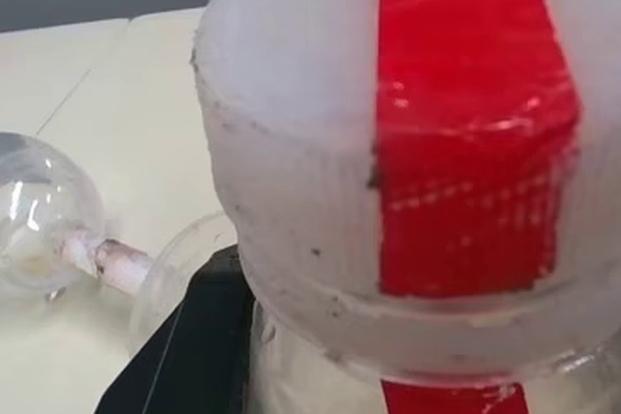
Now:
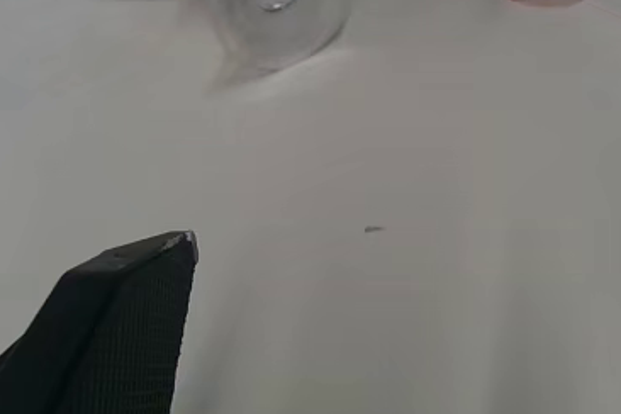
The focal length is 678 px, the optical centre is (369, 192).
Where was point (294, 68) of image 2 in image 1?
hidden
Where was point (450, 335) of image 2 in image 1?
out of view
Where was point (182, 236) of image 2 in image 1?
on the gripper
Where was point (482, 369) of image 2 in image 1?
out of view
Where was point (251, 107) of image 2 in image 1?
out of view
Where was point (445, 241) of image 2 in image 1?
out of view
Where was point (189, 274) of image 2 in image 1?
on the gripper
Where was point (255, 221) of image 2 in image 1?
out of view
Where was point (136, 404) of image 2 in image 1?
on the gripper
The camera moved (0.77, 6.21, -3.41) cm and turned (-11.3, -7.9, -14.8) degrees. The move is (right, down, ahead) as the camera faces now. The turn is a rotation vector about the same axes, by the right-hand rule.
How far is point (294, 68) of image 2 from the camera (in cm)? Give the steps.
Same point in image 1: hidden, so can't triangulate
Estimated depth ≈ 28.1 cm
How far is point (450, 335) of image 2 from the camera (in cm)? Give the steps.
Same point in image 1: out of view, so can't triangulate
Estimated depth ≈ 18.7 cm
